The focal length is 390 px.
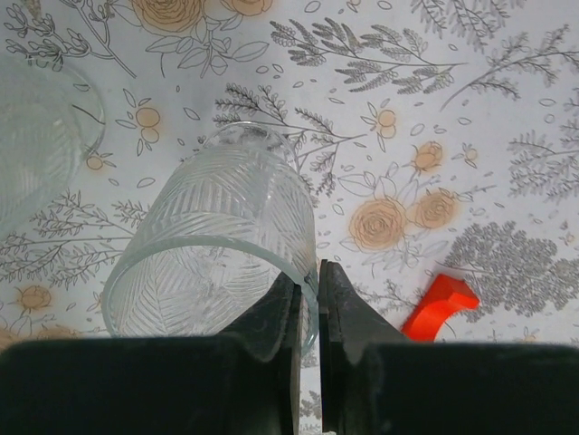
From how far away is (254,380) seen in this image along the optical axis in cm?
4.3

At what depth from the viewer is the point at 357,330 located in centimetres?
7.9

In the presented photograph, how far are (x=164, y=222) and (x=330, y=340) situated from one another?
0.07m

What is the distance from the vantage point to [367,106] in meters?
0.23

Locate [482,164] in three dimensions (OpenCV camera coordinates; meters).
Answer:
(0.129, -0.035, 0.248)

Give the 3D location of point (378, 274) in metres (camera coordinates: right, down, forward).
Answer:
(0.065, 0.041, 0.279)

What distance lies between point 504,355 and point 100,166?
9.63 inches

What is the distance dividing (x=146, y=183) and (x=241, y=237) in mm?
146

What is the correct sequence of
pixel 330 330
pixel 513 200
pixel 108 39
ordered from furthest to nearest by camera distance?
pixel 513 200 → pixel 108 39 → pixel 330 330

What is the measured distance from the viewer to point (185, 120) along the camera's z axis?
8.95 inches

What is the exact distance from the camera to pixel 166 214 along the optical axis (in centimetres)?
13.0

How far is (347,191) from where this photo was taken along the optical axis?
9.89 inches

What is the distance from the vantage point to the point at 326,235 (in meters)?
0.26

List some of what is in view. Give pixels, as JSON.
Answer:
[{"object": "clear patterned tumbler", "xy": [218, 227]}]

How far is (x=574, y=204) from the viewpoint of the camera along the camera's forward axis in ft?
0.87

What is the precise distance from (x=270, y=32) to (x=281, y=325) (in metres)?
0.18

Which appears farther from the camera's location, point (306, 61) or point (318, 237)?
point (318, 237)

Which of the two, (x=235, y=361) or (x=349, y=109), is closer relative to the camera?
(x=235, y=361)
